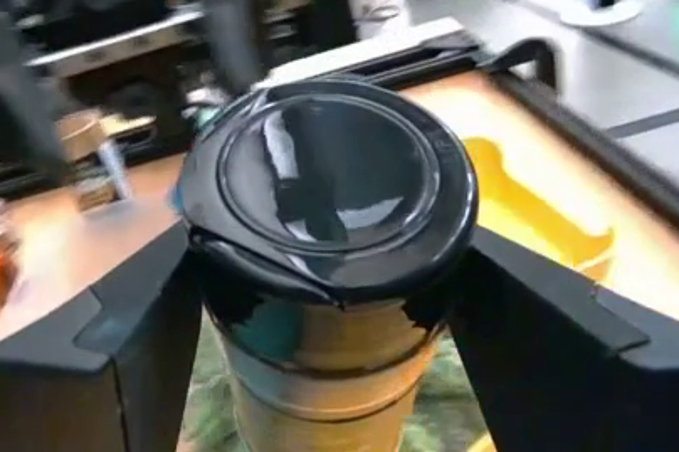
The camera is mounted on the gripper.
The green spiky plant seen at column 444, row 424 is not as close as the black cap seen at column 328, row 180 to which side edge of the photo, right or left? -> left
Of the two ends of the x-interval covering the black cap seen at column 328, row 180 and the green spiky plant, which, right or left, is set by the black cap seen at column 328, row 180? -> left
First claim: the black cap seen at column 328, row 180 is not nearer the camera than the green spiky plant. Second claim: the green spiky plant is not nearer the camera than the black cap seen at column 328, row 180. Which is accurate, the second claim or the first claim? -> the second claim
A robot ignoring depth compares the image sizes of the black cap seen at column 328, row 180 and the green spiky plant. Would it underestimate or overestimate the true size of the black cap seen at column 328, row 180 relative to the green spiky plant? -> overestimate
